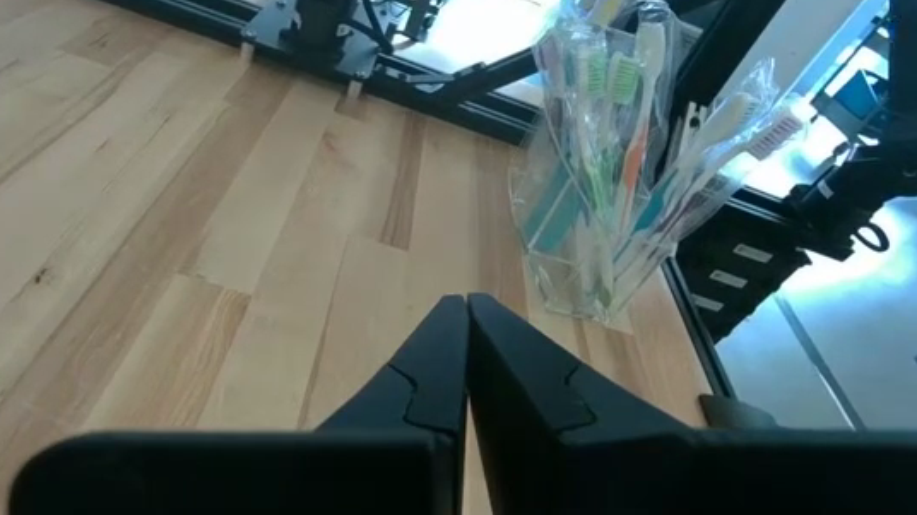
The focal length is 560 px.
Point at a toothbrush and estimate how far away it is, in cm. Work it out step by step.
Pixel: (652, 33)
Edge pixels: (628, 222), (654, 22)
Size in pixels = sqrt((654 - 628)^2 + (222 - 22)^2) = 202 px
Real size: about 12.2 cm
Distance from the camera = focal length * real size / size in pixels = 560 * 12.2 / 202 = 33.8 cm
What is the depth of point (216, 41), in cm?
53.5
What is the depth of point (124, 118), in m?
0.399
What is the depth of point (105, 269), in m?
0.297
